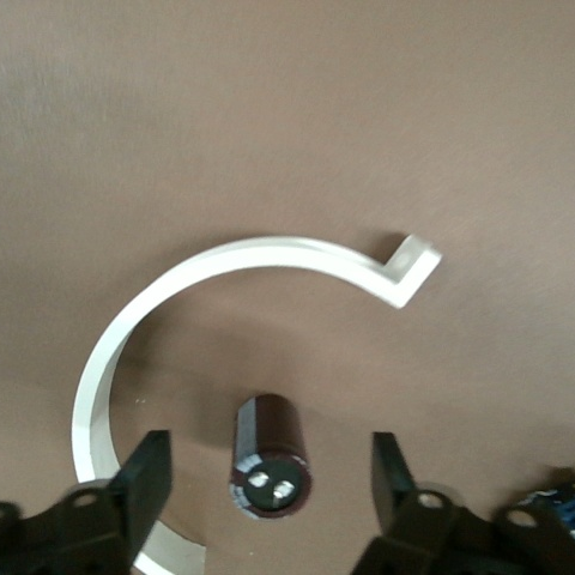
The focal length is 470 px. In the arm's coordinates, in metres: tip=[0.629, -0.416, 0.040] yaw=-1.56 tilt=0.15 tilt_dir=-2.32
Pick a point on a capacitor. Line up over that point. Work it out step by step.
Capacitor: at (268, 433)
Spot straight below the gripper: (270, 468)
Error right in the image ≈ 0.001 m
Error up in the image ≈ 0.007 m
Image right, in the arm's axes = (cos(yaw), sin(yaw)) = (cos(-1.56), sin(-1.56)) = (0.011, -1.000)
Image up, in the arm's axes = (-sin(yaw), cos(yaw)) = (1.000, 0.011)
Move = error right × image right + error up × image up = 0.001 × (0.011, -1.000) + 0.007 × (1.000, 0.011) = (0.007, -0.001) m
New position = tip + move = (0.629, -0.416) + (0.007, -0.001) = (0.636, -0.417) m
Length of the move = √(0.007² + (-0.001)²) = 0.007 m
Lined up to begin with (within 0.02 m)? 0.007 < 0.02, so yes
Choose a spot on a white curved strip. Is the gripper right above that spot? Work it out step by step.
White curved strip: at (260, 254)
Spot straight below the gripper: (270, 468)
Error right in the image ≈ 0.001 m
Error up in the image ≈ 0.074 m
Image right, in the arm's axes = (cos(yaw), sin(yaw)) = (cos(-1.56), sin(-1.56)) = (0.011, -1.000)
Image up, in the arm's axes = (-sin(yaw), cos(yaw)) = (1.000, 0.011)
Move = error right × image right + error up × image up = 0.001 × (0.011, -1.000) + 0.074 × (1.000, 0.011) = (0.074, 0.000) m
New position = tip + move = (0.629, -0.416) + (0.074, 0.000) = (0.703, -0.416) m
Length of the move = √(0.074² + 0.000²) = 0.074 m
Lined up (within 0.02 m)? 0.074 ≥ 0.02, so no
